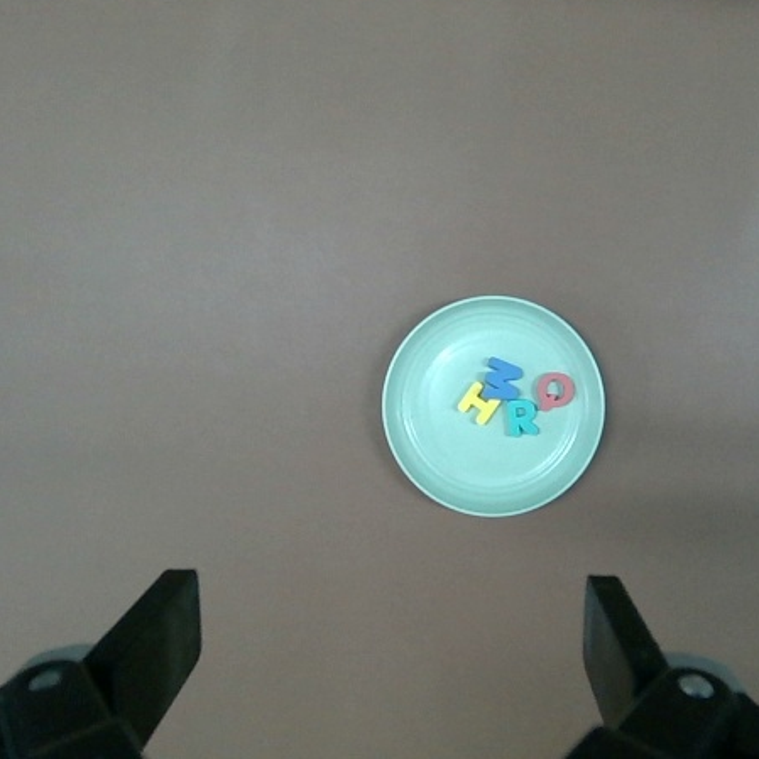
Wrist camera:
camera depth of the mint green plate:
61.3 cm
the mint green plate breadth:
20.0 cm
